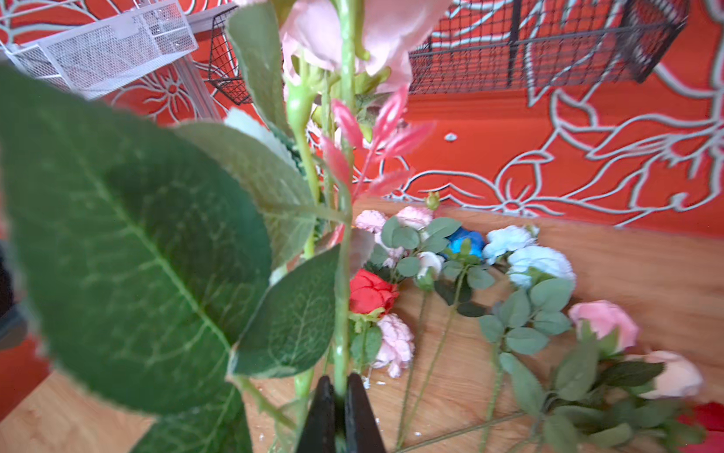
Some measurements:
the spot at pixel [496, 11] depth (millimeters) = 408
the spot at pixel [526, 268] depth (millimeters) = 432
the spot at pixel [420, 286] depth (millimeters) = 476
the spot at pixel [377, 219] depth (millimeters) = 526
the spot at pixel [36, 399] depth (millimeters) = 475
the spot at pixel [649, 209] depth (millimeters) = 497
